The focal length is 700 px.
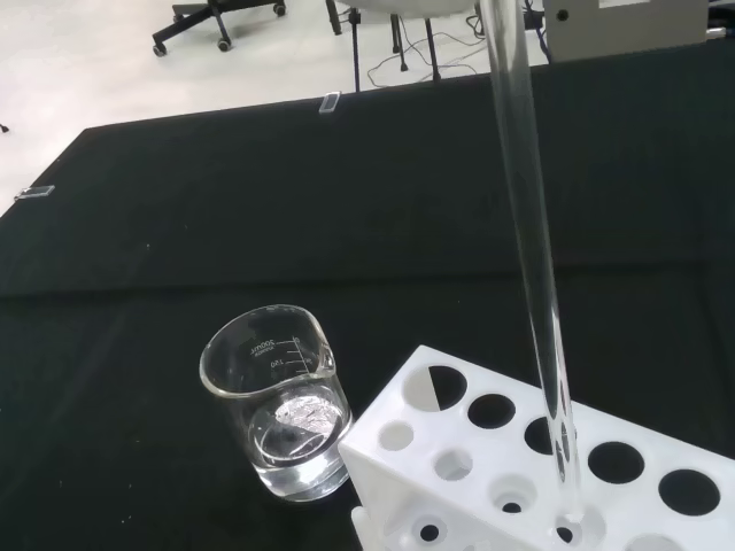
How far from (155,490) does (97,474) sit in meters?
0.050

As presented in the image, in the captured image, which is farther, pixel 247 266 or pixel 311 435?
pixel 247 266

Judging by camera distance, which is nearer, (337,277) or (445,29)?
(337,277)

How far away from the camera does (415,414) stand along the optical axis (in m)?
0.326

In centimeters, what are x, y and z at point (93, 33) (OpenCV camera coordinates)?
(-153.7, -135.1, 392.8)

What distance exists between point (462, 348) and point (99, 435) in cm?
25.9

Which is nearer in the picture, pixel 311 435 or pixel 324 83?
pixel 311 435

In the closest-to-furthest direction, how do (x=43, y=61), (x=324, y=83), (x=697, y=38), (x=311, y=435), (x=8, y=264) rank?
(x=311, y=435), (x=8, y=264), (x=697, y=38), (x=324, y=83), (x=43, y=61)

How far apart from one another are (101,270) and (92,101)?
280.0 cm

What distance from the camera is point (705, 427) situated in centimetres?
38.8

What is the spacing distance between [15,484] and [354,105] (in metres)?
0.519

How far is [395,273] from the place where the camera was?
1.812ft

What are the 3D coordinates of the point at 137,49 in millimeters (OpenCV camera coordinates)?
(-1171, -1140, 3548)

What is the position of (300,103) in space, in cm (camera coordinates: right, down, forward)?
(-8.4, -20.7, 84.0)

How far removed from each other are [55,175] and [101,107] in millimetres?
2441

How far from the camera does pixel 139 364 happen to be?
54.0 centimetres

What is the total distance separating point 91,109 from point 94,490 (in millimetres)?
2949

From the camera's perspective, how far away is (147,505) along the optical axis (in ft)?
1.430

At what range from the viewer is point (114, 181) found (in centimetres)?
79.3

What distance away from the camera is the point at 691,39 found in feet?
6.622

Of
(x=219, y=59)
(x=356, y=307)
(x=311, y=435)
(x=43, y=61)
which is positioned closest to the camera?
(x=311, y=435)

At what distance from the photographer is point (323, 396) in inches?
14.70

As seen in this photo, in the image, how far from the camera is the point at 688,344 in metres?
0.434
